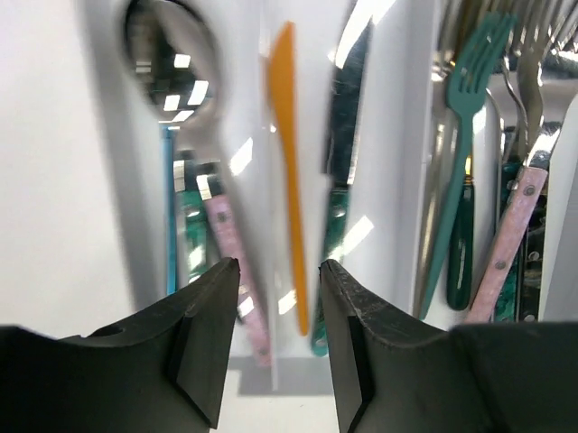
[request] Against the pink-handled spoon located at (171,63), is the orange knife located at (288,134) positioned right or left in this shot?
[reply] right
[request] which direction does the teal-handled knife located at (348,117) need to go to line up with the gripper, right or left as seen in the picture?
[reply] left
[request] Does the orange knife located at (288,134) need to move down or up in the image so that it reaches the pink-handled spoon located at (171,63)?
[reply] up
